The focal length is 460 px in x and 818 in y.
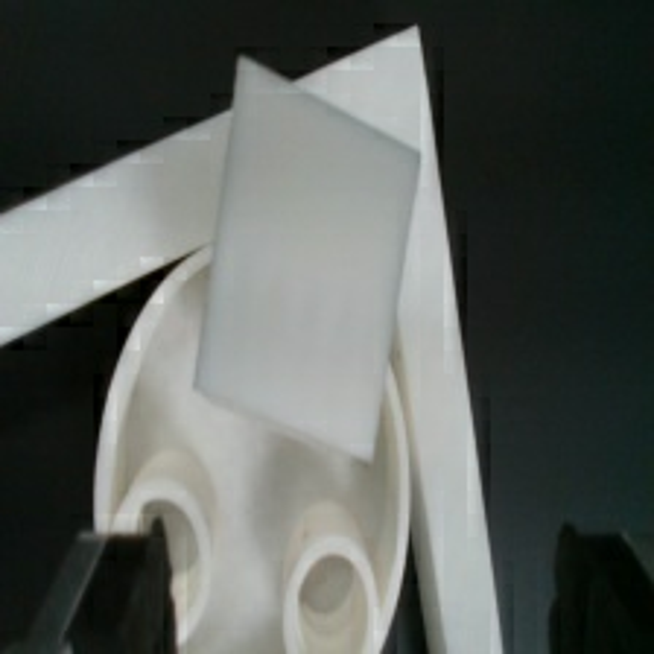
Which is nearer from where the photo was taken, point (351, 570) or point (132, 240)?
point (132, 240)

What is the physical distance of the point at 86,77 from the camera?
0.161 m

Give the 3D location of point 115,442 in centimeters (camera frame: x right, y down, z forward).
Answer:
(-6.8, 2.1, 14.6)

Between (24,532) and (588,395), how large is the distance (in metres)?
0.225

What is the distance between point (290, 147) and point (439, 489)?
0.098 meters

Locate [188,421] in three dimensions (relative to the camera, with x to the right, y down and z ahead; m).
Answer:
(-0.052, 0.020, 0.167)

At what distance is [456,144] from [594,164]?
6.0 cm

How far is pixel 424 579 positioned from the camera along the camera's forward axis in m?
0.177

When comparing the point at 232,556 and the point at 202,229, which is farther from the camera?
the point at 232,556

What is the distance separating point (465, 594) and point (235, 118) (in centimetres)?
12.4

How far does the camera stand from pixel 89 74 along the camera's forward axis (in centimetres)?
16.1

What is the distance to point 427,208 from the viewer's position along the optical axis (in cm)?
15.1

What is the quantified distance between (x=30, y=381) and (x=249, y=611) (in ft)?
0.300

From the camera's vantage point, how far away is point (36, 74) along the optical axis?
6.26 inches

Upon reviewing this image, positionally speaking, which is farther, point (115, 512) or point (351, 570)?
point (351, 570)

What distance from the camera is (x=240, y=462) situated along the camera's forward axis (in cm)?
16.9

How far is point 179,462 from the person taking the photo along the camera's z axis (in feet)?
0.523

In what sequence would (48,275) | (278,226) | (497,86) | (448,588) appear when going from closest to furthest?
(278,226)
(48,275)
(448,588)
(497,86)

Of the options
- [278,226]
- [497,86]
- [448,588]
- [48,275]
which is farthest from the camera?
[497,86]

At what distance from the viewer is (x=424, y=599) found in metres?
0.183

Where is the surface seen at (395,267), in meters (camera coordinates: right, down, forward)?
(0.013, -0.006, 0.091)

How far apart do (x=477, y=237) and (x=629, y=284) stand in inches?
2.75

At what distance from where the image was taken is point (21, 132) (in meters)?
0.160
